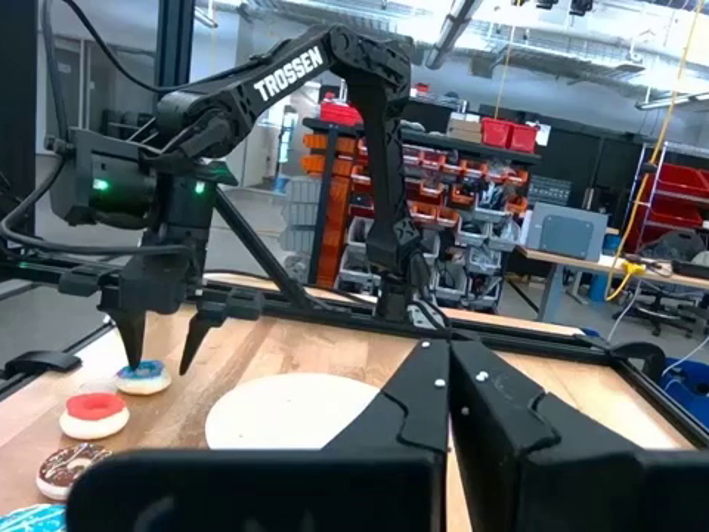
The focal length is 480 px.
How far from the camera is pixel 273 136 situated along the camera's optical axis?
15.451 ft

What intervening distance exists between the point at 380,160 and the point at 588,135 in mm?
3593

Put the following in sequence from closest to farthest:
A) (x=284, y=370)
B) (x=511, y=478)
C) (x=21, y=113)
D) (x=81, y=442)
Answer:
1. (x=511, y=478)
2. (x=81, y=442)
3. (x=284, y=370)
4. (x=21, y=113)

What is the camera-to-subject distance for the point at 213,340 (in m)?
0.631

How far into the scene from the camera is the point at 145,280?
42.8cm

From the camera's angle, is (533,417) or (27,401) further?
(27,401)

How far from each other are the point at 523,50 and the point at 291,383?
467.2cm

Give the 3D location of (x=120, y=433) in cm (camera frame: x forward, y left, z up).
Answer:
(43.0, 20.1, -14.5)

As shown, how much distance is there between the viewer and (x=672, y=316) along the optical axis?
334.6cm

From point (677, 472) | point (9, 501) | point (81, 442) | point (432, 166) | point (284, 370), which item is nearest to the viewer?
point (677, 472)

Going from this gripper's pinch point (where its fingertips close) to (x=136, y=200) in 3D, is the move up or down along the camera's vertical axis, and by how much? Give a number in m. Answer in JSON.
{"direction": "up", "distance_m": 0.076}

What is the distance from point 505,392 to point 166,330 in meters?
0.633

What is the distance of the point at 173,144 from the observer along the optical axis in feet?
1.400

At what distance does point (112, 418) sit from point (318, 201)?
6.820 feet

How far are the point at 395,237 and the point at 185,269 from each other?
33.0 centimetres

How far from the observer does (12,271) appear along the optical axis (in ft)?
2.457

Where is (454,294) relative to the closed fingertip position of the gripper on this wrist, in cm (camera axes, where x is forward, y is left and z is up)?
(213.0, -45.8, -11.8)

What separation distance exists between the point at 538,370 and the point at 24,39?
9.361ft

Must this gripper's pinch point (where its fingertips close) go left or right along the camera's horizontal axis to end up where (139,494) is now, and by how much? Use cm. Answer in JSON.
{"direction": "left", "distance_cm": 3.6}

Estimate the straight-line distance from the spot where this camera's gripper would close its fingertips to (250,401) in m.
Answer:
0.387

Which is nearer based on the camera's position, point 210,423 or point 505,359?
point 210,423

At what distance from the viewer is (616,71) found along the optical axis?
4.214 m

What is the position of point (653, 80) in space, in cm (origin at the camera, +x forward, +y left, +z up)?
(417.6, -280.1, 174.1)

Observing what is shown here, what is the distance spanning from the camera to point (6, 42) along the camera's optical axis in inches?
92.97

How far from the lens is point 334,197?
2.393 metres

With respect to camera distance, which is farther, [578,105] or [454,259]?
[578,105]

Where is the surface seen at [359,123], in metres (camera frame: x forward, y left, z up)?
(2.333, -0.031, 0.696)
